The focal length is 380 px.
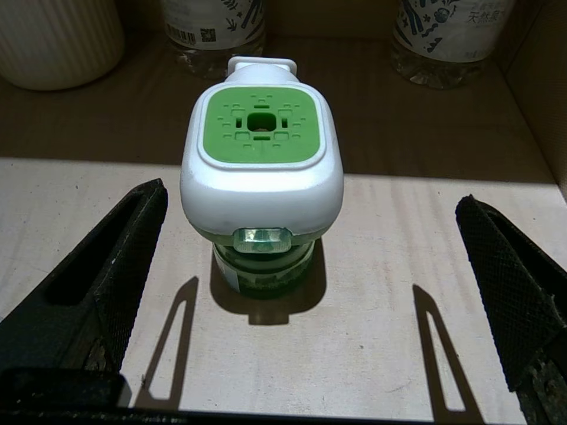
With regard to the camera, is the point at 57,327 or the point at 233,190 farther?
the point at 233,190

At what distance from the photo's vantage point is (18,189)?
0.701 feet

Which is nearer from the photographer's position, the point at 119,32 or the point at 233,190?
the point at 233,190

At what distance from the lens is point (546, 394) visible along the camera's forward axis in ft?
0.252

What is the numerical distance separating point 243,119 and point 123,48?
8.75 inches

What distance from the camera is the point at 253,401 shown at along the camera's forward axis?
14.9 centimetres

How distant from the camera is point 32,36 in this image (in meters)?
0.237

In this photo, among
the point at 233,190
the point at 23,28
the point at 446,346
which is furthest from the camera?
the point at 23,28

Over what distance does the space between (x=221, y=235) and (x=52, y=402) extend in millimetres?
68

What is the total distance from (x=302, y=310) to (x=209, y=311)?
1.65 inches

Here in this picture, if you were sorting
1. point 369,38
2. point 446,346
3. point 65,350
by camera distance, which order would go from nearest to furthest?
point 65,350
point 446,346
point 369,38

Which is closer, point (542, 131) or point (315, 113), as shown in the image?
point (315, 113)

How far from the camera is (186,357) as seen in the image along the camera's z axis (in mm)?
160

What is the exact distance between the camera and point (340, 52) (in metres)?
0.304

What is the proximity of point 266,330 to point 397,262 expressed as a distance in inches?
2.84

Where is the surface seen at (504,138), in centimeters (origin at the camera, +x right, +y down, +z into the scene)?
(14.0, -4.7, 24.4)

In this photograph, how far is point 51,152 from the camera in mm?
232

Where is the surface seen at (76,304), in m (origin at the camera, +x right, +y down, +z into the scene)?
(-0.039, 0.017, 0.071)

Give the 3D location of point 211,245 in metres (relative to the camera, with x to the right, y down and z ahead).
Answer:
(-0.037, 0.017, 0.193)

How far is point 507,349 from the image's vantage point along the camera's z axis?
91 mm

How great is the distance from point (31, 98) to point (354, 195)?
234 mm

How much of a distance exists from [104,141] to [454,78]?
237mm

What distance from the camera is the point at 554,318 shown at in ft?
0.249
